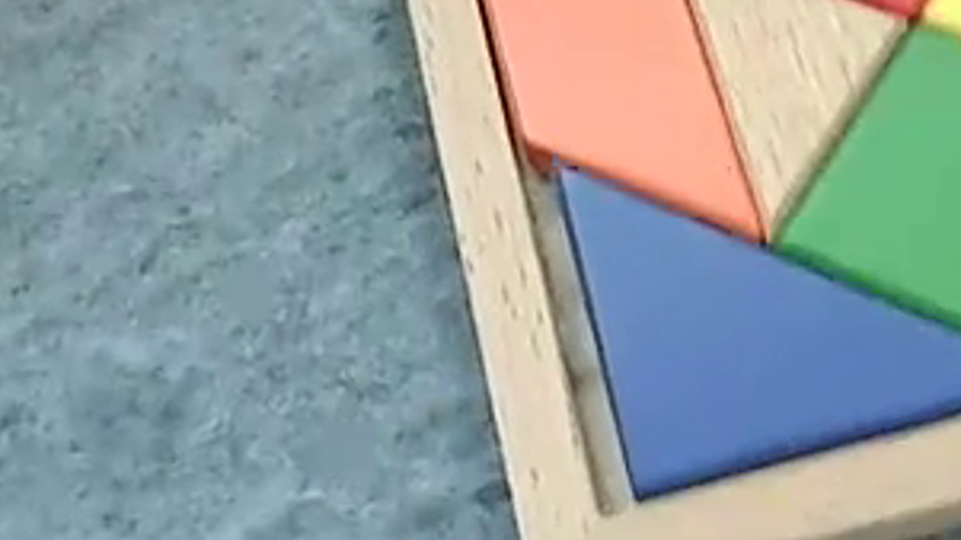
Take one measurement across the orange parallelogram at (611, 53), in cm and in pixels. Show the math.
Real size ≈ 2.5 cm
Edge pixels: (506, 88), (694, 26)
Size in pixels = sqrt((694 - 506)^2 + (88 - 26)^2) = 198 px
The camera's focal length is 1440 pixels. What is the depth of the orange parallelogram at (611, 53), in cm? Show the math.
Depth = focal length * real size / size in pixels = 1440 * 2.5 / 198 = 18.2 cm
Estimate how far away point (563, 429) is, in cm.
17.1
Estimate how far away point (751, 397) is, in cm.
16.5
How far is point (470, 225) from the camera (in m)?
0.183
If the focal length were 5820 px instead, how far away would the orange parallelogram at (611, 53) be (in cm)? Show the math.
Depth = focal length * real size / size in pixels = 5820 * 2.5 / 198 = 73.5 cm
